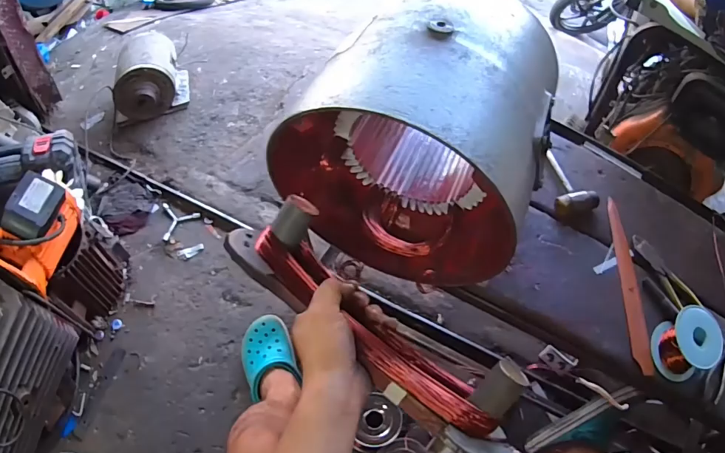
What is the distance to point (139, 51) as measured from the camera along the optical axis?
1238mm

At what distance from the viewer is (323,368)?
0.382m

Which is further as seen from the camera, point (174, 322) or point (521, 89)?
point (174, 322)

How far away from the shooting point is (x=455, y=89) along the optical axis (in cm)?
42.1

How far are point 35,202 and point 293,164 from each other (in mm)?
552

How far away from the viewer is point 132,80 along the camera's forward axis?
122.4 cm

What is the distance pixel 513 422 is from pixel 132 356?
88.1cm

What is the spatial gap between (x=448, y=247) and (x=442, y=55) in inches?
10.29

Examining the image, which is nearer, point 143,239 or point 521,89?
point 521,89

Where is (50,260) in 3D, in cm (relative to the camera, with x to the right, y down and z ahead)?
(-63.0, 5.4, 75.8)

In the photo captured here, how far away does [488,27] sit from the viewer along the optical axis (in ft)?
1.576

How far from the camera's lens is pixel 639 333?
1.945ft

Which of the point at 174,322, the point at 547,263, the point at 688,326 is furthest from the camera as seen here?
the point at 174,322

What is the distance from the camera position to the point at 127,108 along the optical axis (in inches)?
50.06

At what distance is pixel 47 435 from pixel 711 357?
132.5cm

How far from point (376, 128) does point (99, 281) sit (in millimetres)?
739

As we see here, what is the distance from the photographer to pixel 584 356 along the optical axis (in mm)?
607

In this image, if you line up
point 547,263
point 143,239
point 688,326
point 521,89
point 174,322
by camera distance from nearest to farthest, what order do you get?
point 521,89 < point 688,326 < point 547,263 < point 174,322 < point 143,239

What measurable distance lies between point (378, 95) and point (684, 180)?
899mm

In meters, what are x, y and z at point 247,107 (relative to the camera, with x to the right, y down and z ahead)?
(-0.372, -0.388, 1.413)

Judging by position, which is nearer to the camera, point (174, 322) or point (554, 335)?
point (554, 335)

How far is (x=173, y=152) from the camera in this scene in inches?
50.81

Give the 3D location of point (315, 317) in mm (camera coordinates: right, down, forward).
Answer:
(-43, 82, 407)
